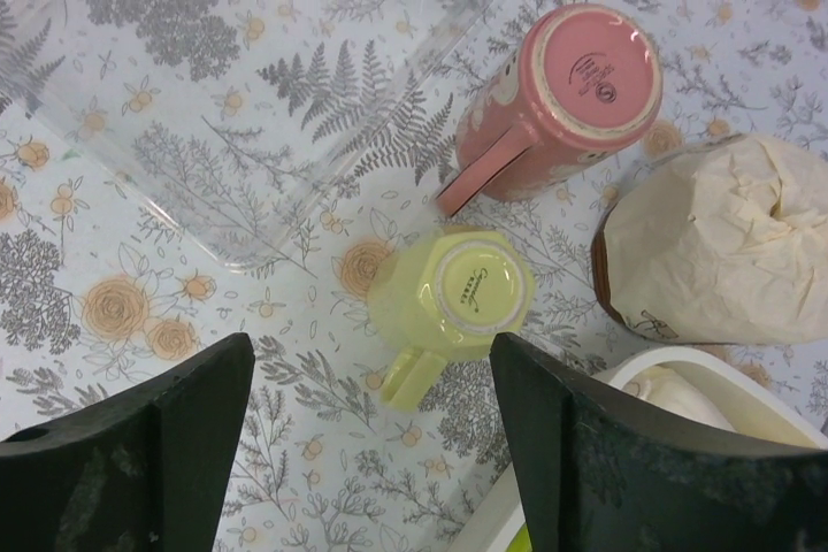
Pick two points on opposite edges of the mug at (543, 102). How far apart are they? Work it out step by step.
Real size ≈ 13.1 cm
Opposite edges: (457, 149), (652, 45)
Apparent size = √((652 − 457)² + (149 − 45)²) = 221 px
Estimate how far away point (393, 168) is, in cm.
36.6
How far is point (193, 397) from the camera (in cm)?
10.3
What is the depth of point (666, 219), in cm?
30.0
